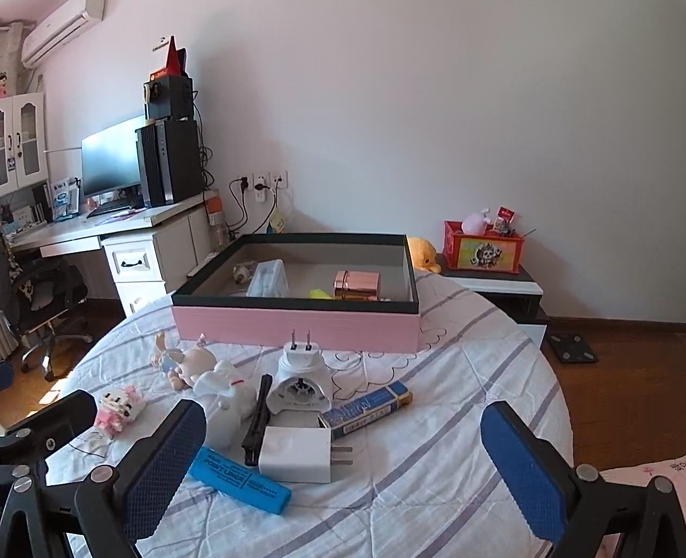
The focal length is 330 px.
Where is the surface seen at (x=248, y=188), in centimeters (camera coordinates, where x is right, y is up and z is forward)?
(-45.4, 44.3, 151.2)

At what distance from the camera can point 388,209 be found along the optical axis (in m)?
1.499

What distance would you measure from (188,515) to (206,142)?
5.383 feet

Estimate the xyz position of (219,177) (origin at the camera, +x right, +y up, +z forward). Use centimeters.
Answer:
(-61.1, 51.5, 151.6)

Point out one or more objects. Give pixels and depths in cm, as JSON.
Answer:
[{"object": "white charger", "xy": [296, 453], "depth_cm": 20.1}, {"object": "blue lighter", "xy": [240, 480], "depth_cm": 18.3}, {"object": "red box", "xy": [483, 251], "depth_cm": 130.5}, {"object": "white plug adapter", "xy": [301, 378], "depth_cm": 25.8}, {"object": "striped cloth", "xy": [400, 533], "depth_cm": 15.6}]

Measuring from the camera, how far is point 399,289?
0.470 metres

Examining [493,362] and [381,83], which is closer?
[493,362]

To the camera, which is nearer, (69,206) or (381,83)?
(381,83)

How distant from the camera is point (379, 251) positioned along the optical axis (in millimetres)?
541

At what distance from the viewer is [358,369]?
1.032 ft

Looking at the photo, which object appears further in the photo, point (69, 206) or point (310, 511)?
point (69, 206)

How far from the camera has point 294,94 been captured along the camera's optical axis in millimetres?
1329

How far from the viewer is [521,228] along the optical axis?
144.5 centimetres

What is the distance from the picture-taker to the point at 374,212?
1.511m

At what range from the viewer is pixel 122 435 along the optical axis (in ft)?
0.721

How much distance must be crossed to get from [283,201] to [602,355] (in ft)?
6.127

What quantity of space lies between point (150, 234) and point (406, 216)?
3.598ft

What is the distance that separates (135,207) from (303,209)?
2.648 feet
